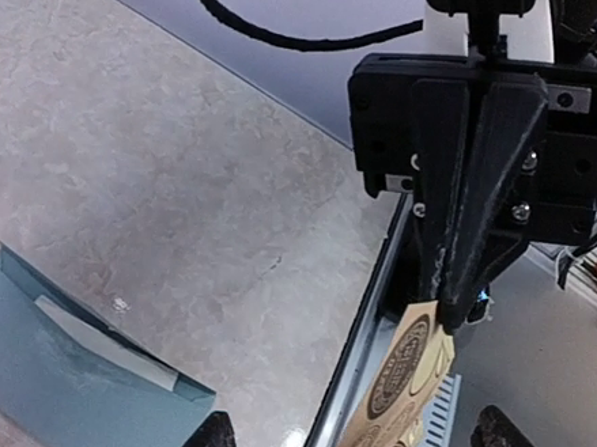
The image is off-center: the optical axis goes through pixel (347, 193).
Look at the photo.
What are the camera-frame x, y, z coordinates of the teal-blue envelope, in cm? The axes are x right, y down, z forward. (-22.0, 13.4, 28.7)
vector from the fingertips to the white strip, camera axes (x right, y down, z forward), in cm? (-19.2, 6.5, 23.1)
